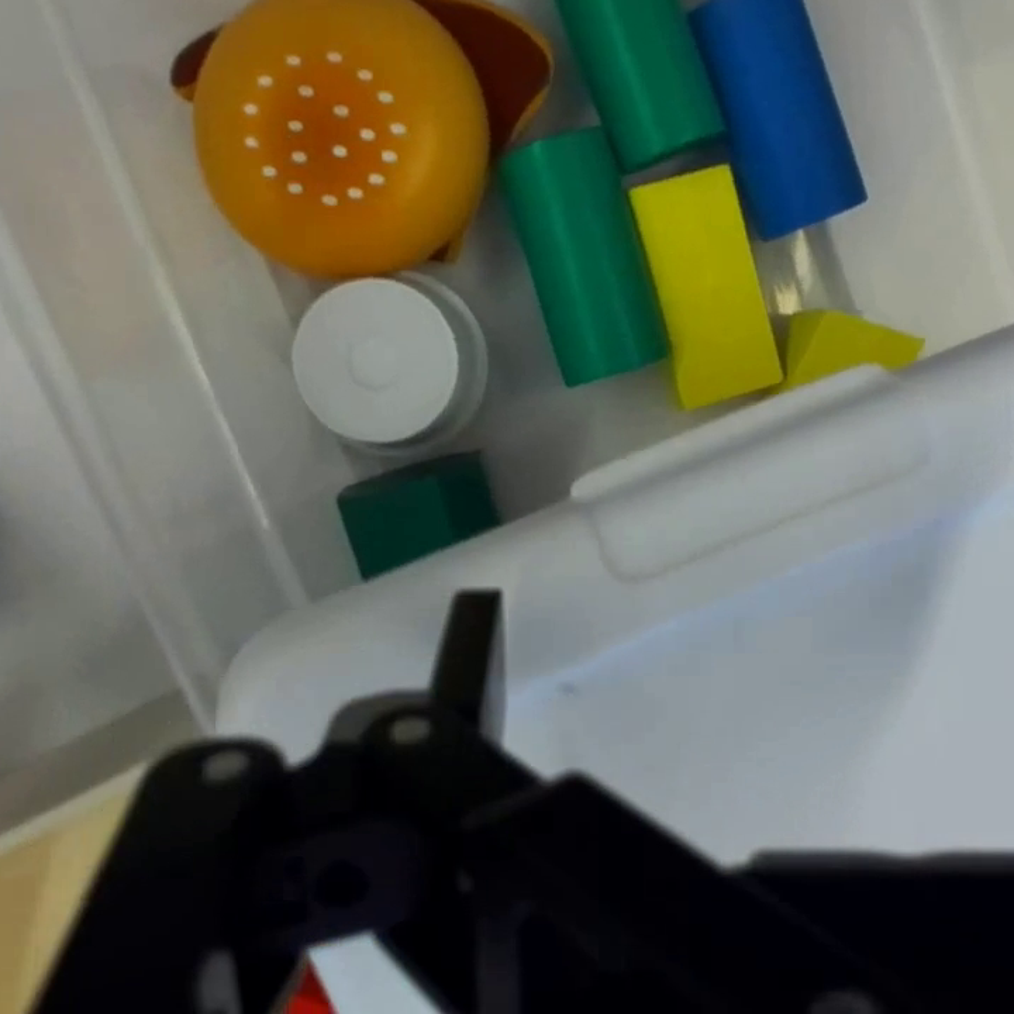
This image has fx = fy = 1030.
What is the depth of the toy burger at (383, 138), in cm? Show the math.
Real span ~ 7.2 cm
Edge pixels: (196, 138), (514, 138)
Apparent span = 514 - 196 = 318 px
Depth = focal length * real span / apparent span = 1030 * 7.2 / 318 = 23.3 cm
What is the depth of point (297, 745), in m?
0.160
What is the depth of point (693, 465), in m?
0.167
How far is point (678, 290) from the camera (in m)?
0.255
